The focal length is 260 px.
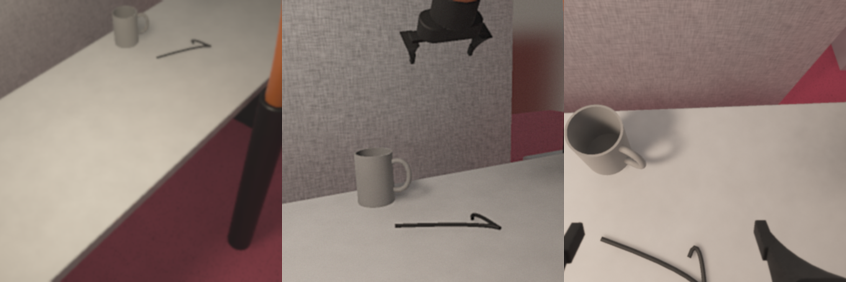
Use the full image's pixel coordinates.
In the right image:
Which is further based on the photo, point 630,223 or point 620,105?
point 620,105

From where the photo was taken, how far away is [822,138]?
493mm

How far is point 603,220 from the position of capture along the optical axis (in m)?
0.385

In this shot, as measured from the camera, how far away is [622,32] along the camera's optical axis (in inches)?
24.41

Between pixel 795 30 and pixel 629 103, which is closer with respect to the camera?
pixel 795 30

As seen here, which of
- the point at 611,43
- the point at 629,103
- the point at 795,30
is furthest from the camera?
the point at 629,103

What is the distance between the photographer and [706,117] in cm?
47.1

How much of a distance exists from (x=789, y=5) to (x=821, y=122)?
30.0 centimetres

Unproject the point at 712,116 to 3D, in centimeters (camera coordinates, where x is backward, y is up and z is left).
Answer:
(-47.3, 4.3, -1.4)

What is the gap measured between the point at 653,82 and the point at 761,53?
0.341 meters

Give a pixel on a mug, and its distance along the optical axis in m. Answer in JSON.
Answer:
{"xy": [598, 138], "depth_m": 0.423}

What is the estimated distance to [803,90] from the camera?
1387 mm

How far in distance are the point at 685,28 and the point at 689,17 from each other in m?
0.037

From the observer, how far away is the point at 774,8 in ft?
2.024

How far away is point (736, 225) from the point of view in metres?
0.413

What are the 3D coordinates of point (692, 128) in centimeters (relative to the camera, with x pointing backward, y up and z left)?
(-46.0, 2.2, 2.3)

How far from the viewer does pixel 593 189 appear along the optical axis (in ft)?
1.304

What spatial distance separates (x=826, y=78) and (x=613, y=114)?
137.0 centimetres
